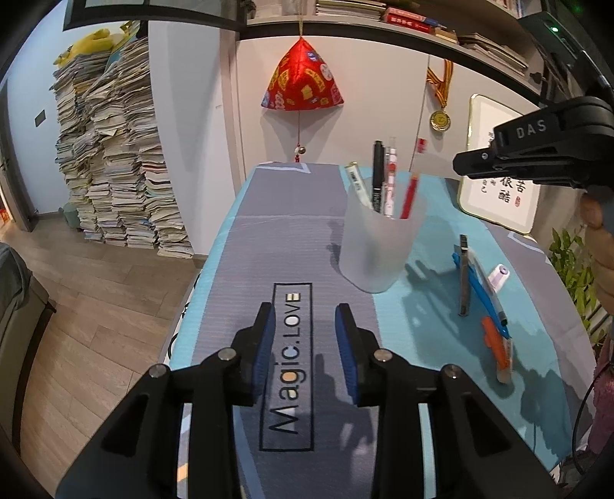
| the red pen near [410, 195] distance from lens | 19 cm. |
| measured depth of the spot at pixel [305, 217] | 33 cm. |
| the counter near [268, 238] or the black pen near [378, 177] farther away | The counter. |
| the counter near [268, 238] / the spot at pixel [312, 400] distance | 20 cm. |
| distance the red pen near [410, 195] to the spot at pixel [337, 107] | 49 cm. |
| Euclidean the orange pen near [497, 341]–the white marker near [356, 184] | 21 cm. |
